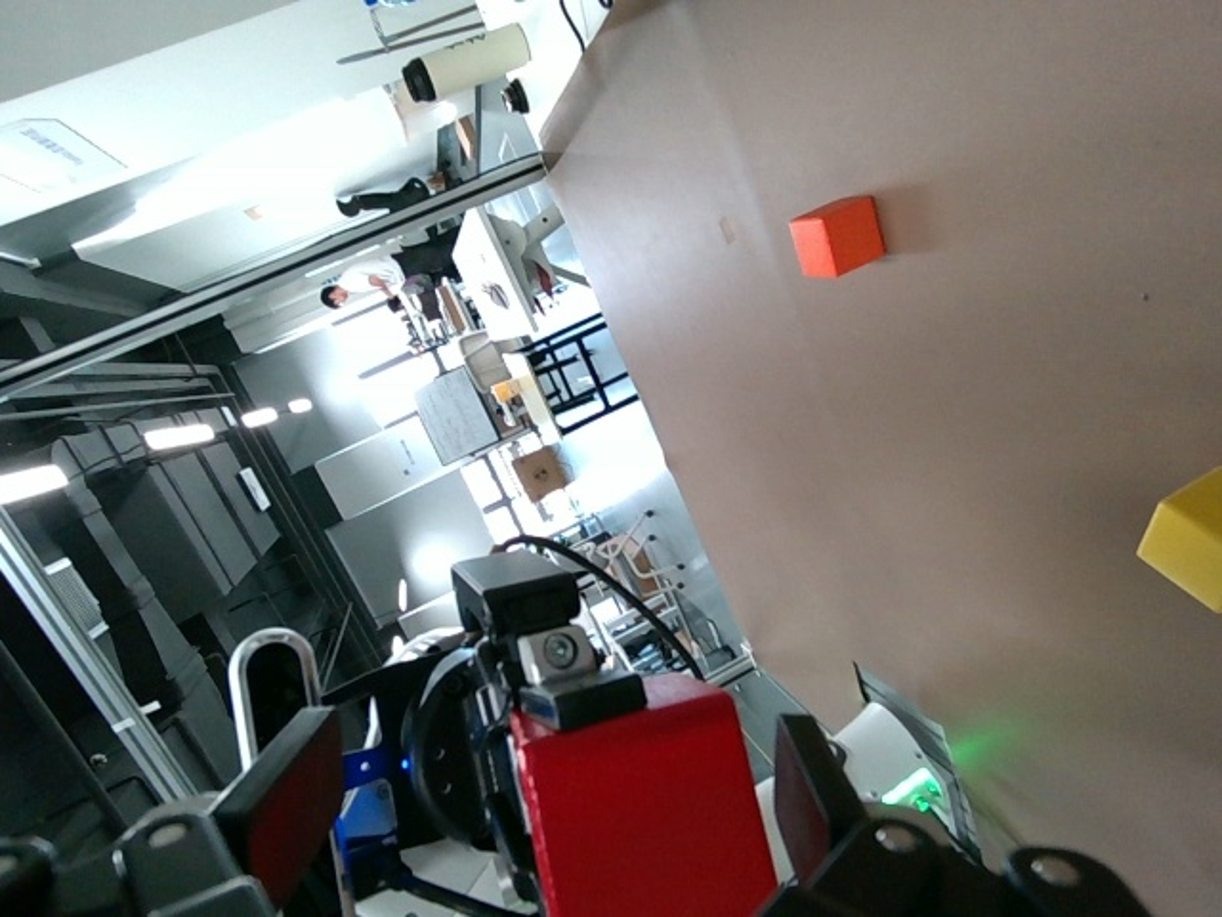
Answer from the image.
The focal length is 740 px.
[request] In this image, is the red block @ <837, 237> narrower than 5 centimetres? (yes/no)
[reply] no
[request] Give the 3D distance separating the red block @ <837, 237> and the yellow block @ <1180, 543>. Reply in plain English.
[reply] Approximately 32.0 centimetres.
[request] How far is the red block @ <837, 237> from where the picture was taken? Reply in plain English.
[reply] Somewhere near 58.6 centimetres.
